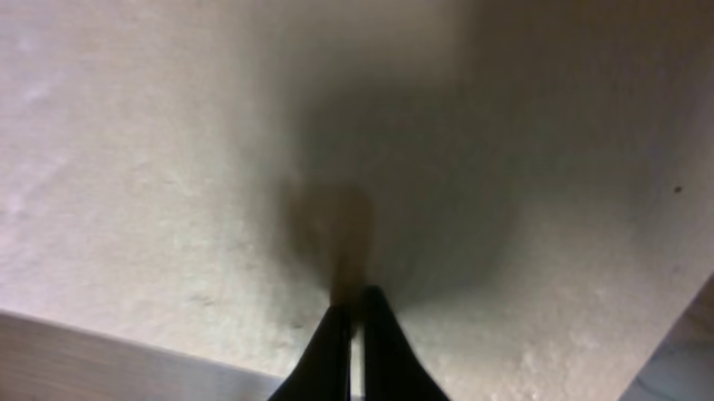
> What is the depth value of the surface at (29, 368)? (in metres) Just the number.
0.176
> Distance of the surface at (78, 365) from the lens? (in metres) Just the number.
0.169
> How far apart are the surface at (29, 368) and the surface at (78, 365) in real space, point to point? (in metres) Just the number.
0.030
